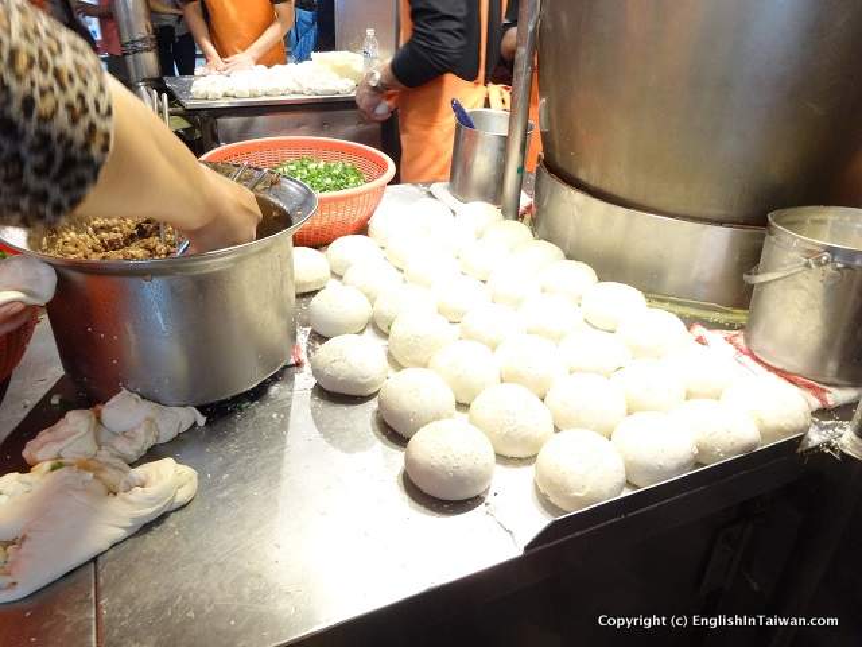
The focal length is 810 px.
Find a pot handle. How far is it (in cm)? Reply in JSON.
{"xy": [787, 270], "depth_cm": 79.3}
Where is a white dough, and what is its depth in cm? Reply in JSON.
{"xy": [579, 469], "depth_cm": 68.4}
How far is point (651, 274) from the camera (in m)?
0.942
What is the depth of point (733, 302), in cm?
92.7
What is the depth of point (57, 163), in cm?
51.7
